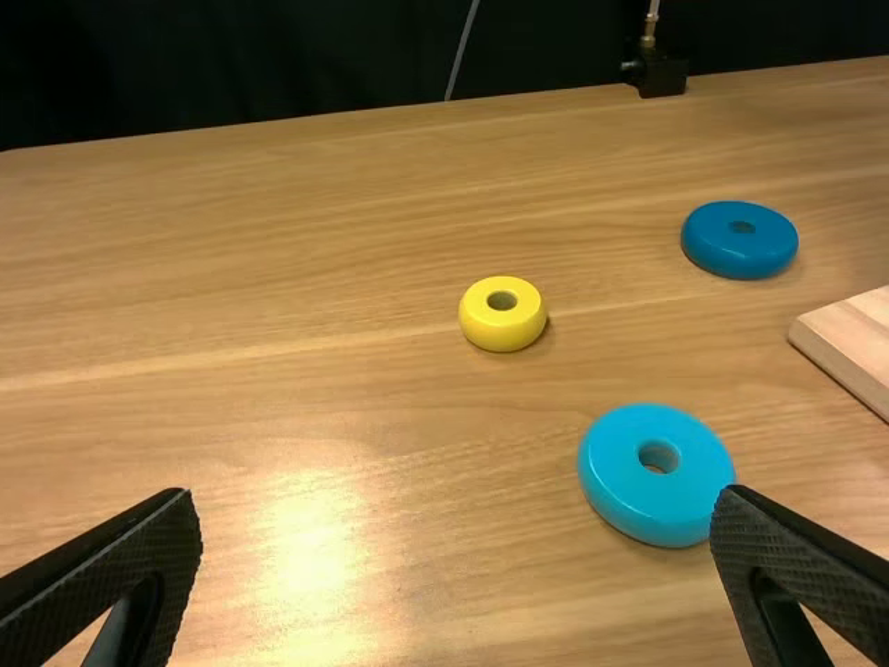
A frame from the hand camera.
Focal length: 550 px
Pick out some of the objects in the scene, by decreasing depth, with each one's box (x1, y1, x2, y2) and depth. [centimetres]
- black clamp: [621, 0, 689, 99]; 53.2 cm
- yellow ring: [458, 277, 547, 352]; 29.0 cm
- wooden board: [789, 286, 889, 421]; 26.2 cm
- light blue ring: [578, 404, 735, 547]; 20.3 cm

